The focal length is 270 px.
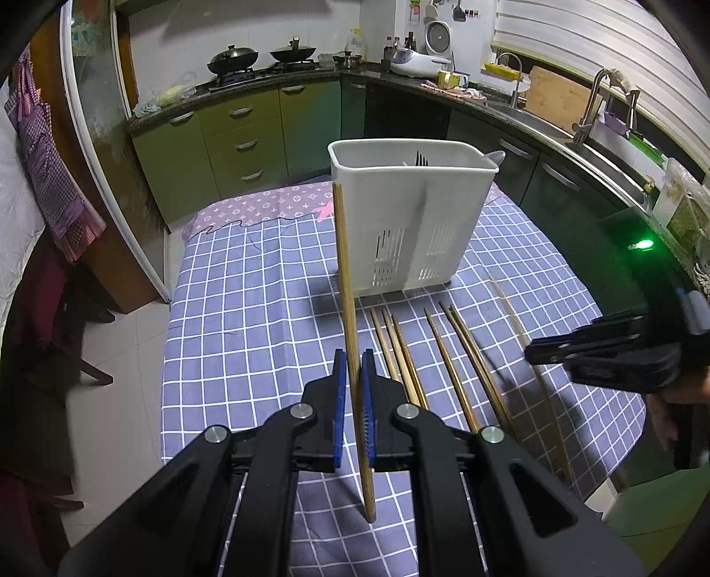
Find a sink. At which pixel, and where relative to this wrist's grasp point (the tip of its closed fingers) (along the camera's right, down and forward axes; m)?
(532, 119), offset (0.778, -0.774, 0.676)

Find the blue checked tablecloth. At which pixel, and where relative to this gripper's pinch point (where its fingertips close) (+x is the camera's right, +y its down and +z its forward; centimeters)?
(249, 320), offset (-11.4, -0.3, 15.8)

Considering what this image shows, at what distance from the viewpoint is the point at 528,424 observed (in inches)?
8.34

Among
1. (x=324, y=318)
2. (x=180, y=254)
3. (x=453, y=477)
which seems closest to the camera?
(x=453, y=477)

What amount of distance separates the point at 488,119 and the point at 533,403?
0.917 m

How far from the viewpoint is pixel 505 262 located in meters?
0.354

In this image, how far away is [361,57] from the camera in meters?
1.427

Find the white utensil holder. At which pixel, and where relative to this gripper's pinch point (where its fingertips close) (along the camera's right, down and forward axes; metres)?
(412, 218), offset (0.053, -0.098, 0.097)

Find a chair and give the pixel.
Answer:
(58, 337)

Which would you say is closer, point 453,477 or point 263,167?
point 453,477

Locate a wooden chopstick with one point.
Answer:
(346, 275)

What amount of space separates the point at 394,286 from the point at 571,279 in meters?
0.307

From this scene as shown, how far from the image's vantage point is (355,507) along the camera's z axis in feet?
0.572

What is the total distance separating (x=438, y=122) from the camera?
3.060 feet

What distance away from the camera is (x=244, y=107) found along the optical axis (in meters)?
1.198

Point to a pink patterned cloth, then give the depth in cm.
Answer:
[266,204], 42.8 cm

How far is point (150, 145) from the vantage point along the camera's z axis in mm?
1038

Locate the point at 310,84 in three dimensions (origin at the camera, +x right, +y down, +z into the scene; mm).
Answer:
(-245, -1231, 1273)

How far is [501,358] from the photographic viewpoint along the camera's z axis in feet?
0.854

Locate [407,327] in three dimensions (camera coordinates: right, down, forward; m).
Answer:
(0.059, 0.038, 0.286)

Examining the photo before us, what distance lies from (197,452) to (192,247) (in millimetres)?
382

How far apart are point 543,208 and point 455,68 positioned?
1.151 metres

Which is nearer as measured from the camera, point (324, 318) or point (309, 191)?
point (324, 318)
